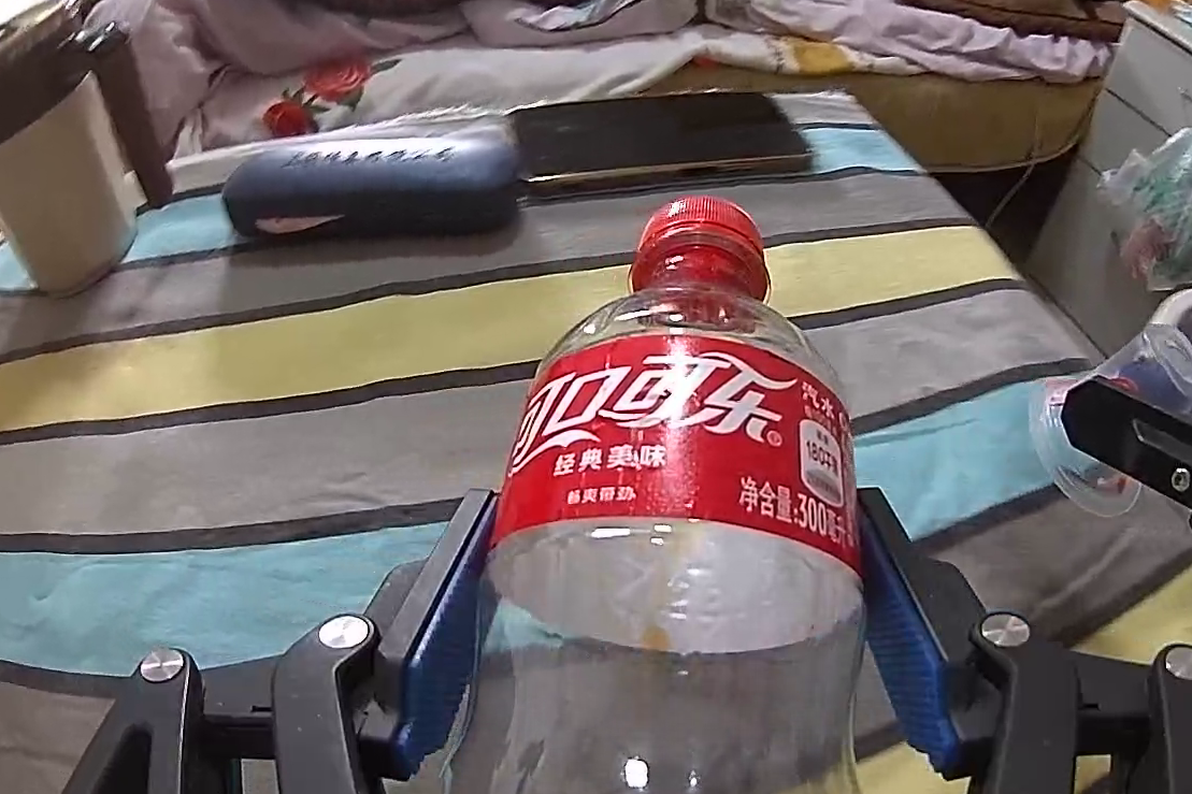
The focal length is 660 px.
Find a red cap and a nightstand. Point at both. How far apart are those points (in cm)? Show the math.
Red cap: pixel (699, 237), depth ≈ 14.6 cm
Nightstand: pixel (1165, 77), depth ≈ 75.7 cm
Difference in the image plane ≈ 83.0 cm
Depth difference = 75.7 − 14.6 = 61.1 cm
Total distance = √(difference in the image plane² + depth difference²) = √(83.0² + 61.1²) = 103.1 cm
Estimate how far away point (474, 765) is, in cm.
7.3
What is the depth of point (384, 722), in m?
0.063
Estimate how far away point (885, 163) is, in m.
0.360
